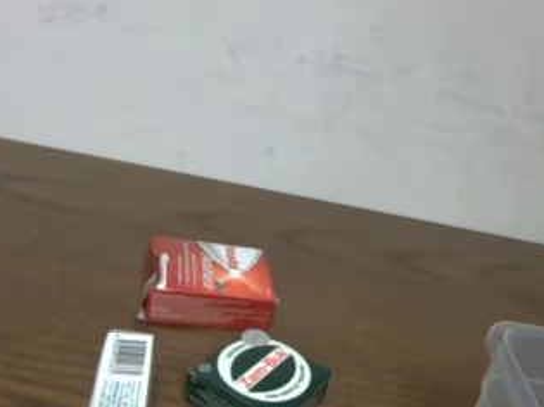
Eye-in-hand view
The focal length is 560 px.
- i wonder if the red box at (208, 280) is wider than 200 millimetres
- nope
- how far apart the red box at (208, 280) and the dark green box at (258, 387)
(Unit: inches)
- 3.9 inches
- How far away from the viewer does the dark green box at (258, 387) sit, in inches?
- 12.6 inches
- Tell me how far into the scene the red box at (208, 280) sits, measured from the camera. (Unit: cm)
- 38.5 centimetres
